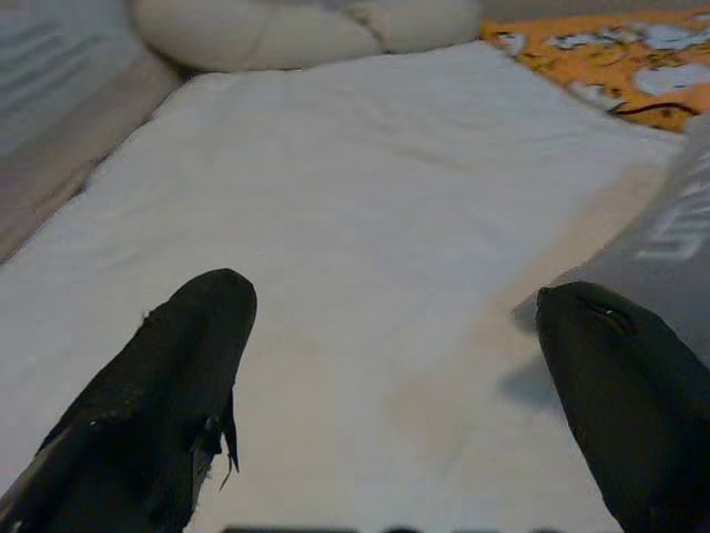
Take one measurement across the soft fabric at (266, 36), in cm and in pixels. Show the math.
Physical size ≈ 67.6 cm
Edge pixels: (144, 36), (475, 36)
Size in the image = 475 − 144 = 331 px
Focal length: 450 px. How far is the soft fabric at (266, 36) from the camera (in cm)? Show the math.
Distance from the camera = focal length × physical size ÷ size in the image = 450 × 67.6 ÷ 331 = 91.9 cm
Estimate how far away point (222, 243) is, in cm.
43.8
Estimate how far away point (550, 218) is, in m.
0.436
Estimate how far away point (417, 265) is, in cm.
39.1
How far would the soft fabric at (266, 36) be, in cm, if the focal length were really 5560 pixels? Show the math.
Distance from the camera = focal length × physical size ÷ size in the image = 5560 × 67.6 ÷ 331 = 1135.5 cm
